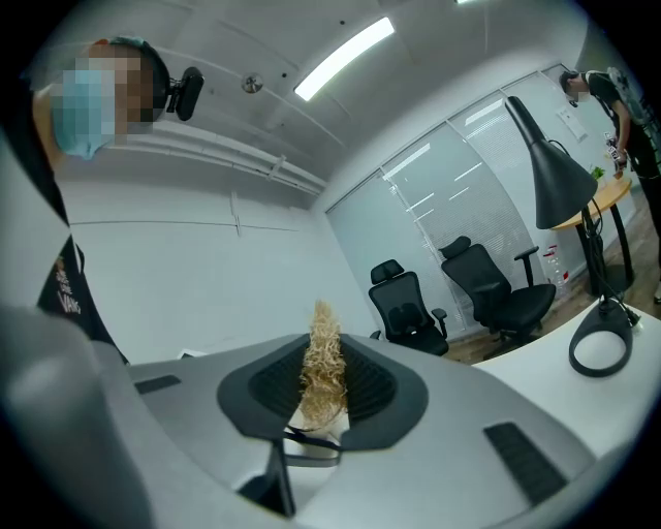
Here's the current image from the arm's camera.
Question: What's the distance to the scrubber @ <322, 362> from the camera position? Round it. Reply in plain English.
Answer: 0.1 m from the camera.

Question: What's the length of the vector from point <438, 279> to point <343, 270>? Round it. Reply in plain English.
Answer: Roughly 1.3 m.

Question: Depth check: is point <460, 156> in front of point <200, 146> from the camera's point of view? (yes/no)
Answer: No

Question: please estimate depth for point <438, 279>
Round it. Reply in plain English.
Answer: Depth: 1.6 m.

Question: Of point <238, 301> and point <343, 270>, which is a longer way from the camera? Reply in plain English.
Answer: Point <343, 270> is more distant.

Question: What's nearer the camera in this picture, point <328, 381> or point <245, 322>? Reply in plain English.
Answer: The nearer one is point <328, 381>.

